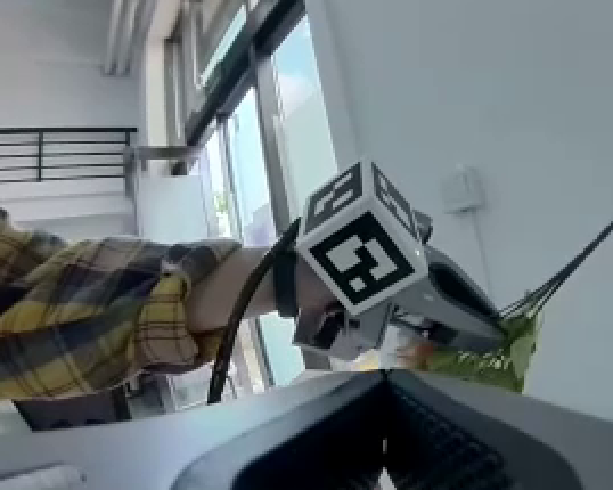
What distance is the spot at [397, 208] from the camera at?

22.4 cm

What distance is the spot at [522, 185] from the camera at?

54.7 cm

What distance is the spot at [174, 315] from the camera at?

26.8 cm

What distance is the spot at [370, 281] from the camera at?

22.3 cm

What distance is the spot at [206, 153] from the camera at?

339.9 cm

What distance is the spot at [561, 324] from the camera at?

51.8 cm

